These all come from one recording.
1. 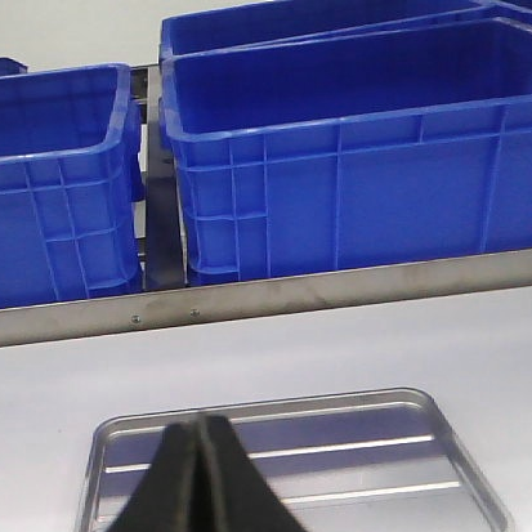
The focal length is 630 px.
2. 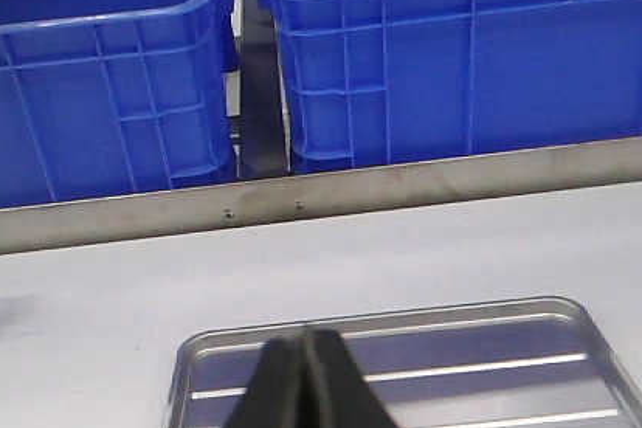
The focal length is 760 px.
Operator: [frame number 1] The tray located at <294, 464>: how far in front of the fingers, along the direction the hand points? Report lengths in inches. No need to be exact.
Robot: About 10 inches
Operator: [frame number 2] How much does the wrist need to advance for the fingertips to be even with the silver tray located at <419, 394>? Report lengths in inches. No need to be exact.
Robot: About 10 inches
